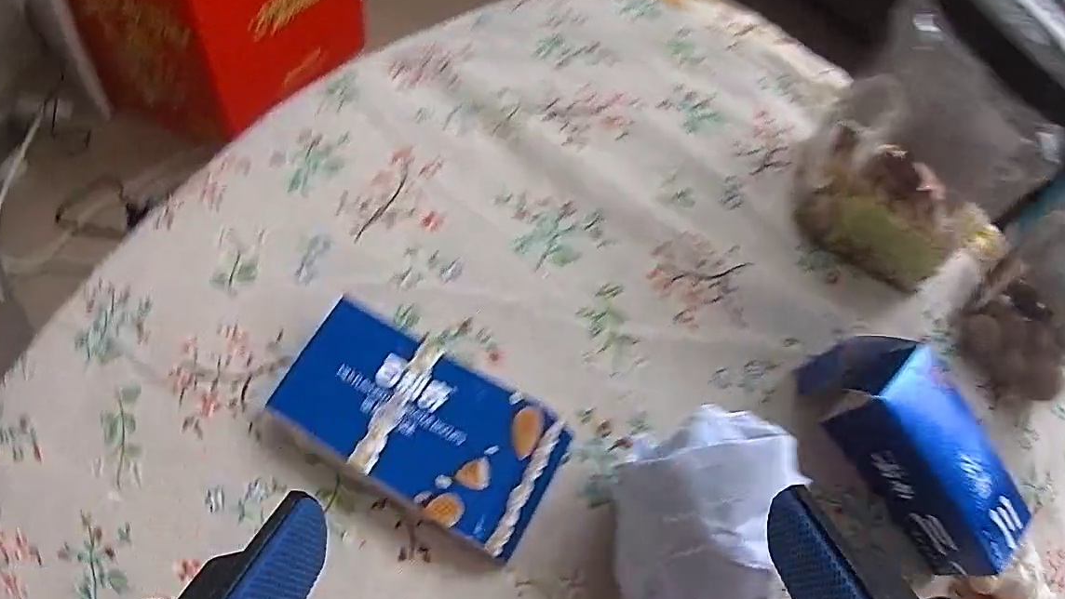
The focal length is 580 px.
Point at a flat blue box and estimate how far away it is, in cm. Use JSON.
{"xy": [417, 424], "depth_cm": 19.7}
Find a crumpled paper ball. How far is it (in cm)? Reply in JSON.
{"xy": [699, 517], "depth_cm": 15.4}
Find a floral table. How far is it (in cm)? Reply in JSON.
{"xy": [465, 144], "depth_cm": 27.8}
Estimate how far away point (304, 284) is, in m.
0.23
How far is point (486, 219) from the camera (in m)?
0.26
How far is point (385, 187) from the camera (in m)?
0.26
